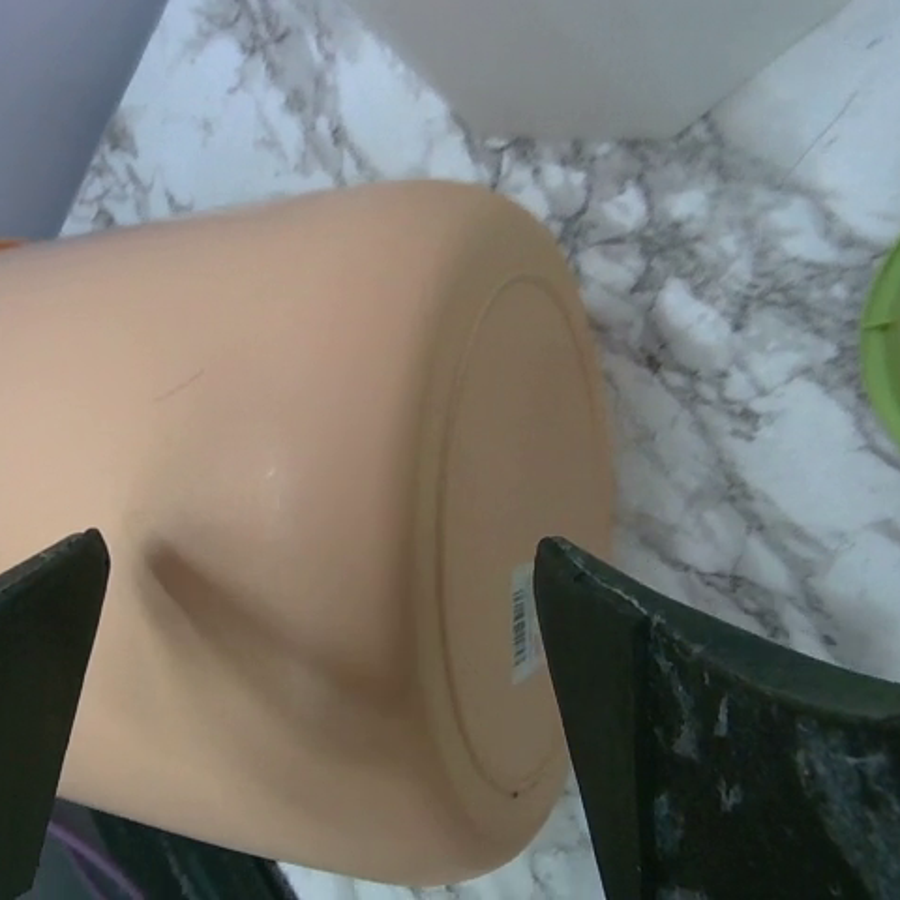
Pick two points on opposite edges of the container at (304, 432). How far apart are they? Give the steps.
True span ≈ 16.1 cm
Edges: (123, 814), (231, 211)
Span in pixels = sqrt((231 - 123)^2 + (814 - 211)^2) = 613 px
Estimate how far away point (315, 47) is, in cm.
39.3
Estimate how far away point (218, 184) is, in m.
0.441
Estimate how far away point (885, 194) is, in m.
0.250
